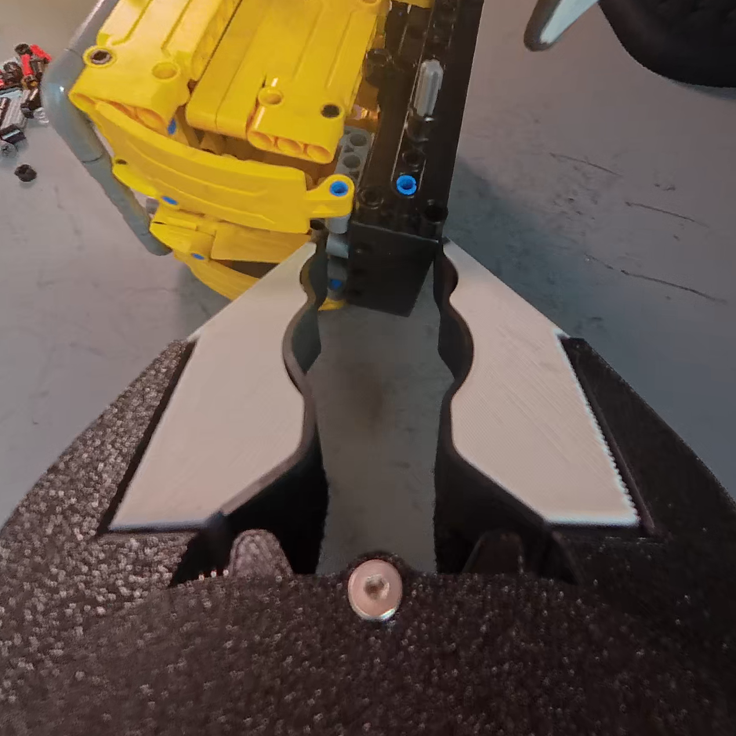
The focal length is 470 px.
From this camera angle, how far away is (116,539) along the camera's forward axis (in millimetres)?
67

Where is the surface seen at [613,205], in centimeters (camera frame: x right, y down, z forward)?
(11.1, -7.4, 19.7)

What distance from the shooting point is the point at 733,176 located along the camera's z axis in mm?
198

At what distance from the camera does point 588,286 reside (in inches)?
7.28

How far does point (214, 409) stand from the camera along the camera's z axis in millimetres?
82

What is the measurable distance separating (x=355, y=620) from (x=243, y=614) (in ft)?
0.039

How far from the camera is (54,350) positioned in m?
0.186

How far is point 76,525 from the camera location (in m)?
0.068

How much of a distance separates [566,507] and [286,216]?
90mm

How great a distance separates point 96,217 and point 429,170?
16.3cm

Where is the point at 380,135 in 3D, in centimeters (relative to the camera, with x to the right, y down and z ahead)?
(0.4, -6.4, 11.9)

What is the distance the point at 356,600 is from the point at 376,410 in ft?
0.387

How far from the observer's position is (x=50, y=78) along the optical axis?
0.344 ft

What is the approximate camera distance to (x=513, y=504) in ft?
0.225

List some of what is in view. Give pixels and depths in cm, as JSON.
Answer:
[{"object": "short grey pin", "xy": [428, 92], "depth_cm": 11.2}, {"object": "grey table", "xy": [615, 279], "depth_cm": 18.6}]
